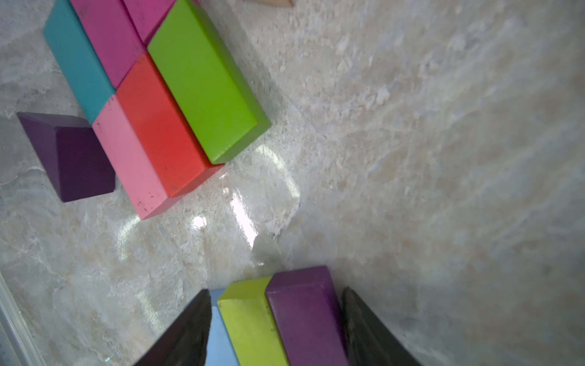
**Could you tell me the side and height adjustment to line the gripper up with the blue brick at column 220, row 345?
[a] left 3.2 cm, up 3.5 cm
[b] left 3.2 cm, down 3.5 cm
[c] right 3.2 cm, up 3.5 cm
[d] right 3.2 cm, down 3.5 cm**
b

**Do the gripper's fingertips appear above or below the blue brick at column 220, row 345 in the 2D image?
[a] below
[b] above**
b

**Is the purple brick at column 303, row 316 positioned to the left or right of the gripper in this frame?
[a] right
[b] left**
a

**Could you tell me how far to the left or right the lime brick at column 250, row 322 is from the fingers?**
left 1.5 cm

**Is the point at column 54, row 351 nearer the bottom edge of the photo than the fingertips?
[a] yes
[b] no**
a

